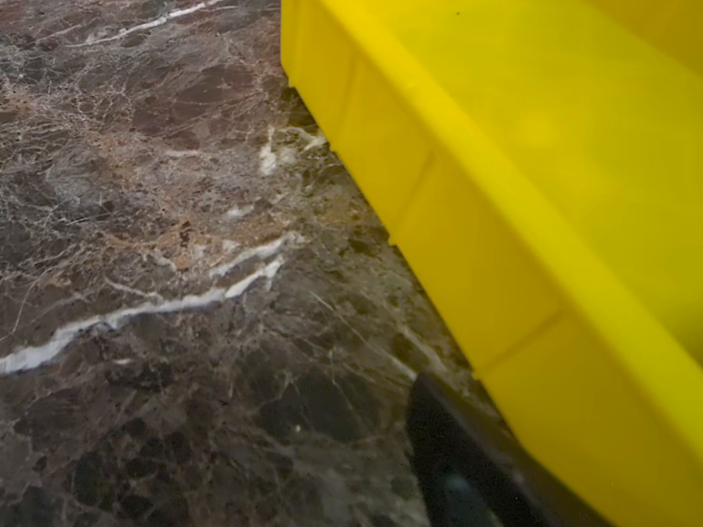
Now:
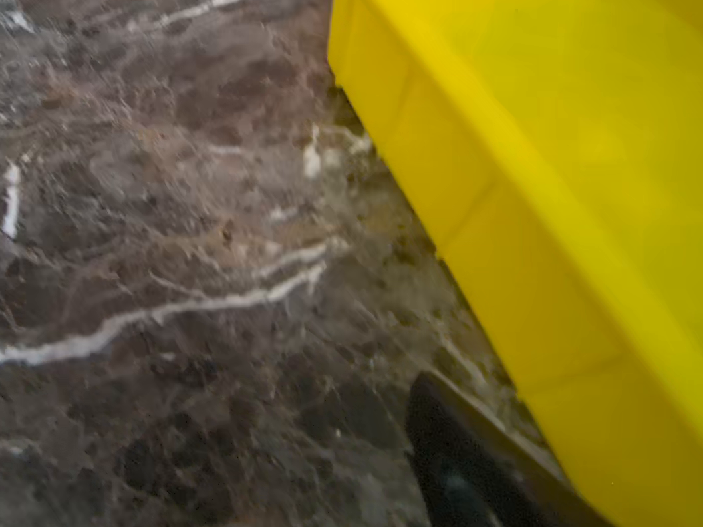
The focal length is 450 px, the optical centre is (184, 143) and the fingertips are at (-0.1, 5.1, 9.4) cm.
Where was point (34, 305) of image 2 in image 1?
out of view
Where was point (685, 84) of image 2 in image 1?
[613, 72]
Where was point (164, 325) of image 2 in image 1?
[119, 329]
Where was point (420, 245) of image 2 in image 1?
[375, 235]
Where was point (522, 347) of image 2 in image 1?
[476, 326]
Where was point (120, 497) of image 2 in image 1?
[70, 515]
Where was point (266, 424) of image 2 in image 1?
[224, 425]
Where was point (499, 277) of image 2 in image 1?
[446, 253]
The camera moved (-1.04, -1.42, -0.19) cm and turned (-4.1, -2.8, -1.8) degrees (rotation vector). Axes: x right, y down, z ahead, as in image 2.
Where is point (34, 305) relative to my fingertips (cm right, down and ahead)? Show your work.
Match in image 1: out of view, so can't triangulate
Depth ≈ 19.2 cm
Right of the camera ≈ -6.4 cm
Down from the camera ≈ 6.5 cm
From the fingertips = (right, down, depth) - fingertips = (-6.4, 6.5, 19.2) - (-0.1, 5.1, 9.4) = (-6.3, 1.4, 9.8) cm
Between the fingers? no
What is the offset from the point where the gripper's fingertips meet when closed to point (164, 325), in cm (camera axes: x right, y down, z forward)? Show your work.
Match in image 1: (119, 329)
Lens distortion: small
Corrected for the turn = (119, 329) rotated by (4.1, 2.8, 1.8) degrees = (138, 290)
Parallax in y = 290 - 325 = -35 px
Pixels from centre = 290 - 143 = 147 px
Depth = (focal length * move down - pixels from centre * move ahead) / parallax = (450 * (-1.42) - 147 * (-0.19)) / (-35) = (-639 - (-27.93)) / (-35) = -611.07 / (-35) = 17.5 cm
Right of the camera ≈ -0.8 cm
Down from the camera ≈ 6.6 cm
From the fingertips = (right, down, depth) - fingertips = (-0.8, 6.6, 17.5) - (-0.1, 5.1, 9.4) = (-0.7, 1.5, 8.1) cm
Between the fingers? no
